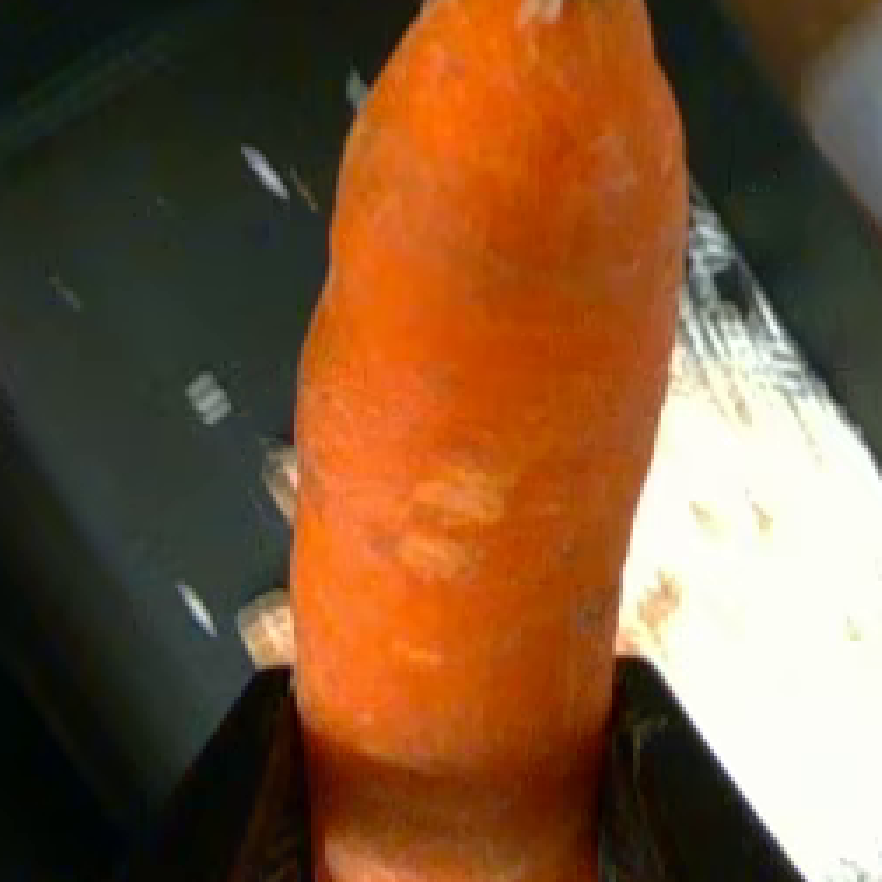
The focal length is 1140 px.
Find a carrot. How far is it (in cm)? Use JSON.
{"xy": [491, 330], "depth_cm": 7.3}
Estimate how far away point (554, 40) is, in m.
0.071
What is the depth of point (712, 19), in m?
0.199
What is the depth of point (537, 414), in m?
0.075
